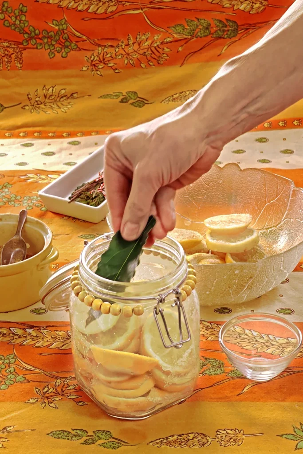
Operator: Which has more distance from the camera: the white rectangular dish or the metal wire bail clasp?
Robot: white rectangular dish
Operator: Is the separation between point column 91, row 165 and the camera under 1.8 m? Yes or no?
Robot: Yes
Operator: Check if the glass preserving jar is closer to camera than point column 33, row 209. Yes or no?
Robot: Yes
